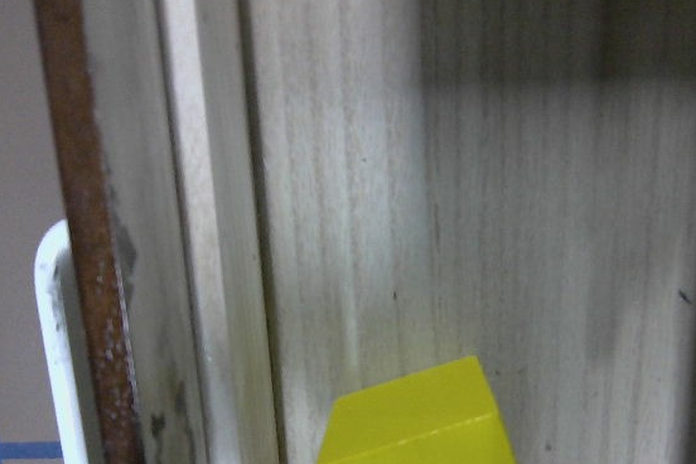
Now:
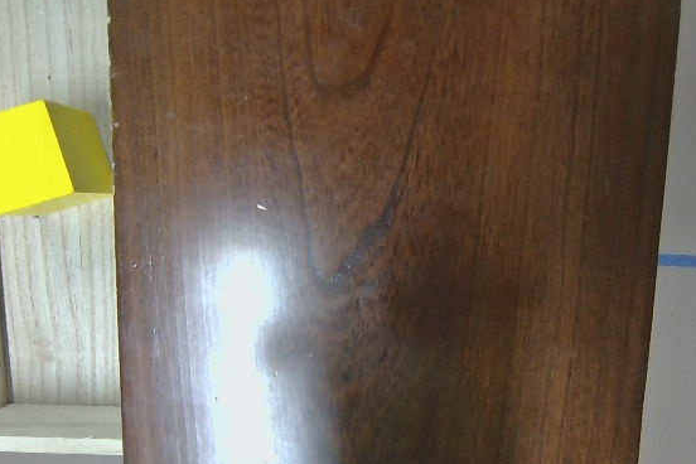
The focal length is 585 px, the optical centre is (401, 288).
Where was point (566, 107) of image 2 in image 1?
out of view
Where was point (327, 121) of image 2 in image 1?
out of view
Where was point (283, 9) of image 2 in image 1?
out of view
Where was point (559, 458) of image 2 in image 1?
out of view
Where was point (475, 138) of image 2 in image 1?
out of view
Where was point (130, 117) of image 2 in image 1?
out of view
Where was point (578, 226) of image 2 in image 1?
out of view
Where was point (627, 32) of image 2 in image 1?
out of view
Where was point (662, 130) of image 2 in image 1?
out of view
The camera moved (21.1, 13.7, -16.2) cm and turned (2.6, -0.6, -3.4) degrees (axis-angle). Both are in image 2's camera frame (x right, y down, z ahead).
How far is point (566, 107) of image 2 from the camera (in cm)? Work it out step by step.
In image 1: out of view, so can't triangulate
Depth by eye ~ 26.9 cm
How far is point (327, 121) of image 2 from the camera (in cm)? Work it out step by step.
In image 1: out of view, so can't triangulate
Depth by eye ~ 26.9 cm
